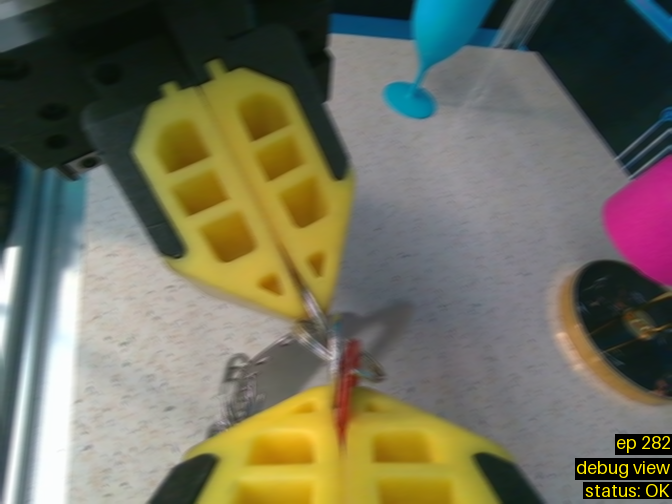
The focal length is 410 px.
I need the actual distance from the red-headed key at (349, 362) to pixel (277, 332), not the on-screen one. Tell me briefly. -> About 0.269 metres apart.
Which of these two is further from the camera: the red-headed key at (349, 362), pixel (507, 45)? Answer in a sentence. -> It's pixel (507, 45).
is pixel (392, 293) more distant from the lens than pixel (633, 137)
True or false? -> False
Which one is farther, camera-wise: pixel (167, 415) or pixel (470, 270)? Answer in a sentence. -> Pixel (470, 270) is farther.
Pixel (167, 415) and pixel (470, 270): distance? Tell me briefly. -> About 0.314 metres apart.
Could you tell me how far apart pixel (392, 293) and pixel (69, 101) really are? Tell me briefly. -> 0.326 metres
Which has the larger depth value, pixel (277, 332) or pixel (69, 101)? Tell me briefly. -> Pixel (277, 332).
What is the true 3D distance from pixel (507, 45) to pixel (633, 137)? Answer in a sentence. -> That's roughly 0.305 metres.
